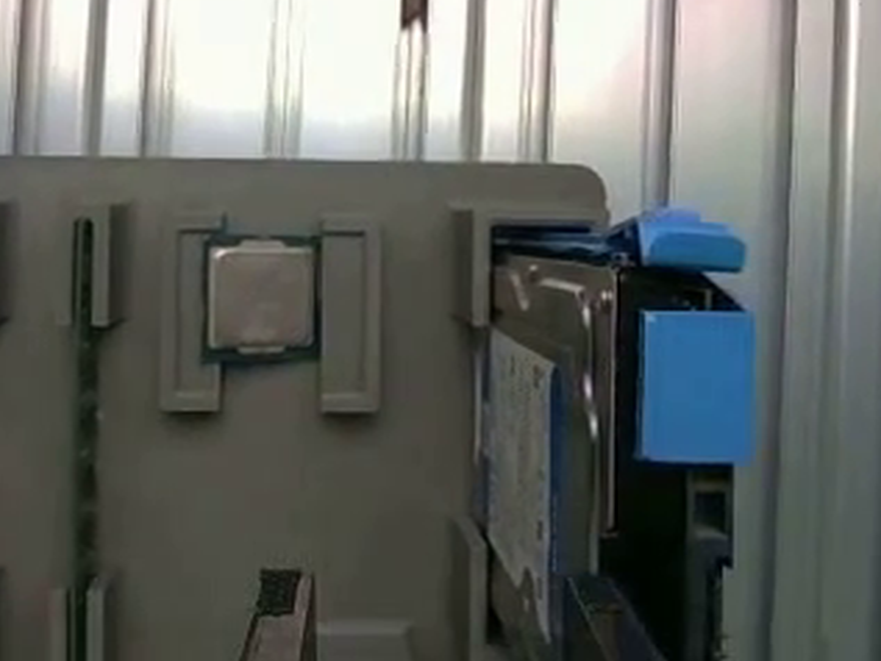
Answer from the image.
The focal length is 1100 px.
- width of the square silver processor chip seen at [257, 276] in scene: 3.2 cm.
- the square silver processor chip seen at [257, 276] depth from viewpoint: 32.9 cm.
